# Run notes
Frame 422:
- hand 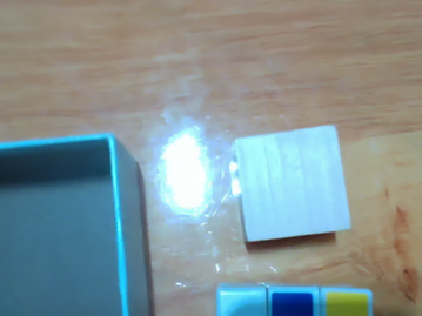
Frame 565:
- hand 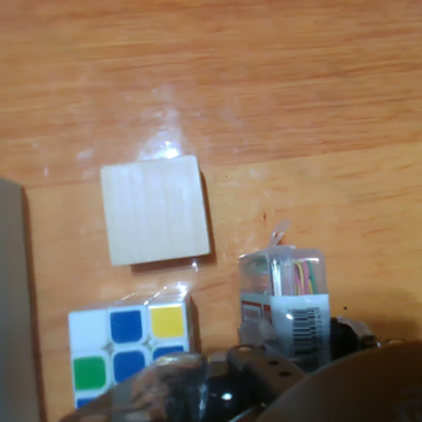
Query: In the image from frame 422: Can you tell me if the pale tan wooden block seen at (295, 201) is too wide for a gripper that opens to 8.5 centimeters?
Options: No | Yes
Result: No
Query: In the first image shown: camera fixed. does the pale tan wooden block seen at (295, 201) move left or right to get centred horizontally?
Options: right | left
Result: left
